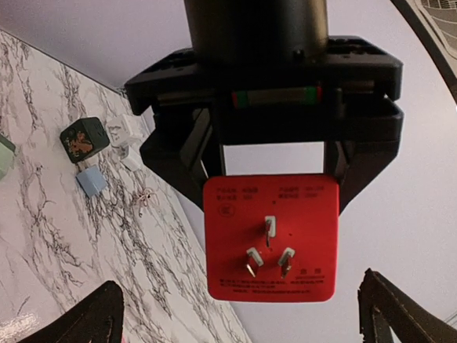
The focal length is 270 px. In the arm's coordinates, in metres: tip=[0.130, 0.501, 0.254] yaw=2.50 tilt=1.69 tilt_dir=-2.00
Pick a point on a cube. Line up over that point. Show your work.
Cube: pixel (83, 139)
Going straight down, the gripper lands: below the image
Gap right in the image ~ -0.138 m
Gap up in the image ~ 0.295 m
Image right, in the arm's axes = (cos(yaw), sin(yaw)) = (cos(2.50), sin(2.50)) = (-0.801, 0.598)
Image up, in the arm's axes = (-sin(yaw), cos(yaw)) = (-0.598, -0.801)
Move = gap right * image right + gap up * image up = -0.138 * (-0.801, 0.598) + 0.295 * (-0.598, -0.801) = (-0.066, -0.319) m
Goal = tip + move = (0.130, 0.501) + (-0.066, -0.319) = (0.064, 0.182) m
Length of the move = sqrt((-0.066)**2 + (-0.319)**2) = 0.326 m
Lined up to begin with (within 0.02 m)? 0.326 >= 0.02, so no
